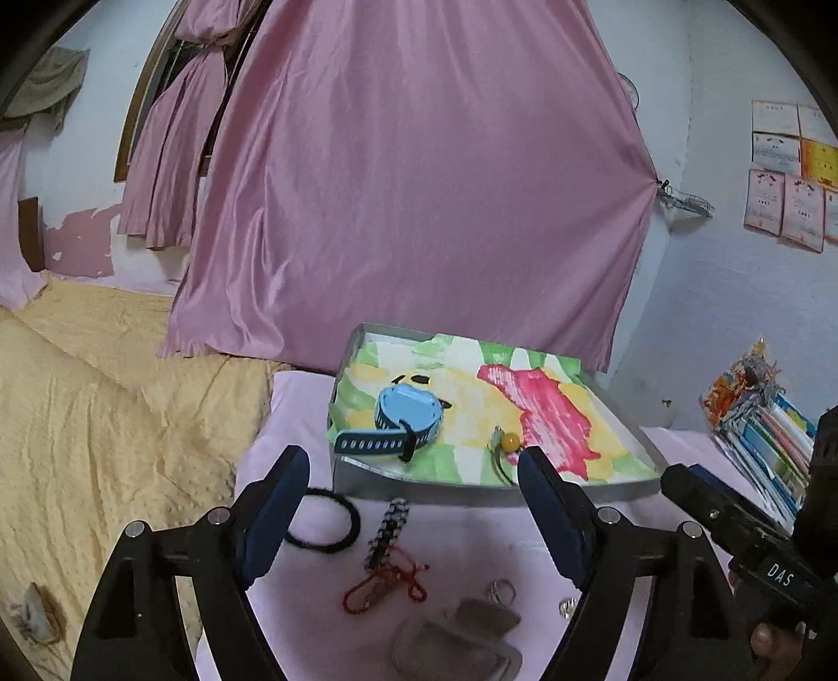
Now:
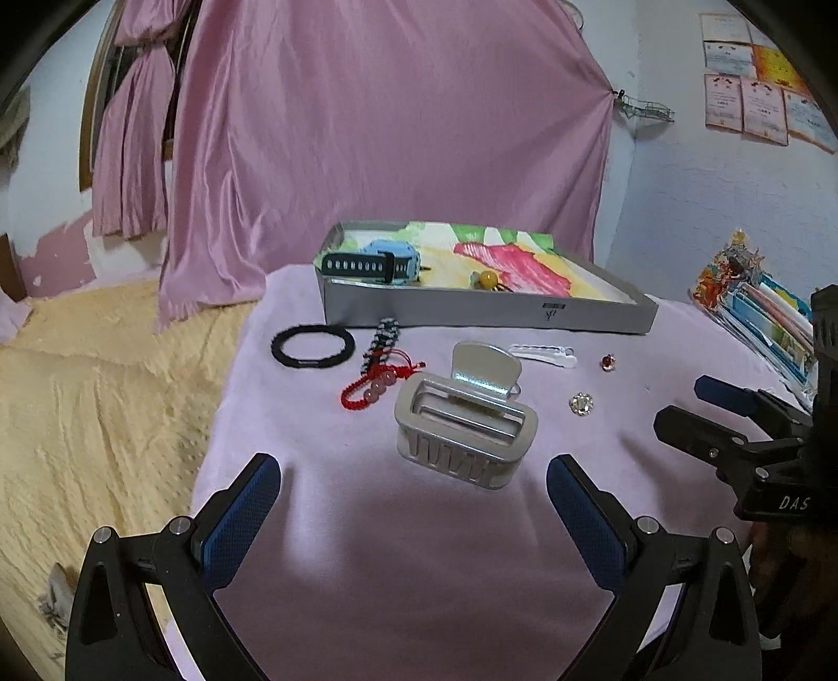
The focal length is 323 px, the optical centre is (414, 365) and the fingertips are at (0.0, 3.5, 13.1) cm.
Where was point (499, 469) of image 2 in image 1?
out of view
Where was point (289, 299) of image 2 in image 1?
[298, 431]
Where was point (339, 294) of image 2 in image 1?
[350, 471]
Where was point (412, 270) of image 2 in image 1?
[433, 433]
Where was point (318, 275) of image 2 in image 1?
[331, 450]
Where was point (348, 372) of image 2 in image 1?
[351, 563]
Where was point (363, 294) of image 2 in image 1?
[376, 477]
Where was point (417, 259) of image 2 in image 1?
[440, 415]
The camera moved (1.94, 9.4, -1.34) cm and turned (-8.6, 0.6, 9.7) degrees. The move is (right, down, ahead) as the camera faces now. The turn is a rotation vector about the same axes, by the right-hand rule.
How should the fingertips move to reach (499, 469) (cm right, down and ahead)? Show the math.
Same point in image 1: out of view, so can't triangulate
Depth by eye ≈ 12.3 cm
Right of the camera ≈ 3.4 cm
Down from the camera ≈ 4.2 cm
Offset = (right, down, depth) − fingertips = (3.4, 4.2, 12.3) − (0.0, 3.5, 13.1) = (3.4, 0.7, -0.8) cm
If I closed now, would that point be between the fingertips? maybe
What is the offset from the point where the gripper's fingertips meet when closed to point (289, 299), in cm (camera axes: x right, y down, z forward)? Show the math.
Same point in image 1: (298, 431)
Lens distortion: too large to triangulate
Depth by eye ≈ 26.6 cm
Right of the camera ≈ -11.0 cm
Down from the camera ≈ -5.8 cm
Offset = (right, down, depth) − fingertips = (-11.0, -5.8, 26.6) − (0.0, 3.5, 13.1) = (-11.0, -9.3, 13.5) cm
If I closed now, would that point be between the fingertips? no
